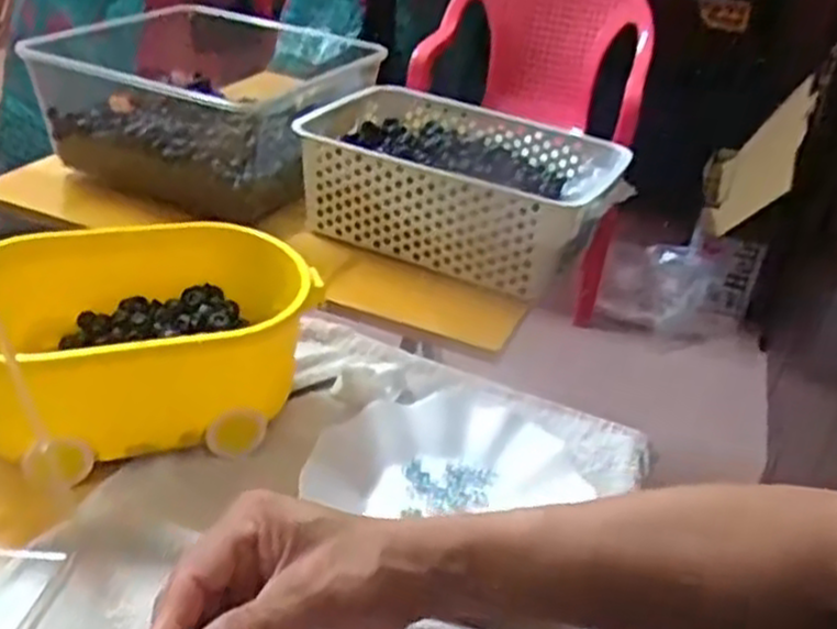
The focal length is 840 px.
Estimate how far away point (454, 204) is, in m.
0.85
